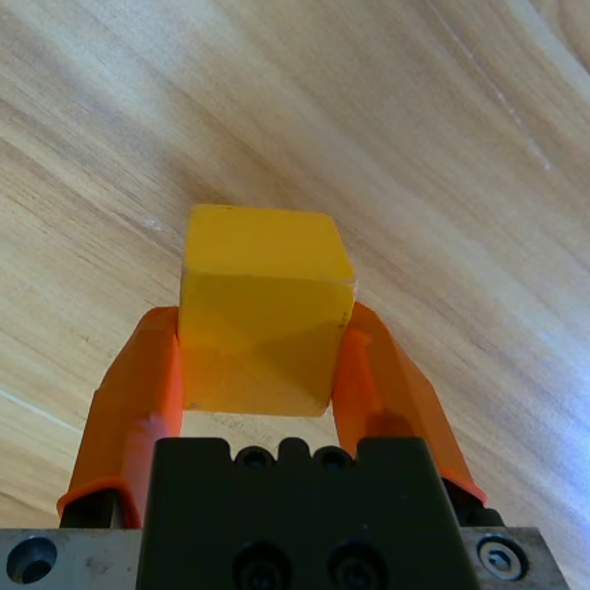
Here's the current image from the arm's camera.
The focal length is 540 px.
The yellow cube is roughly 4cm across.
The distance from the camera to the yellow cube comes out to 12cm.
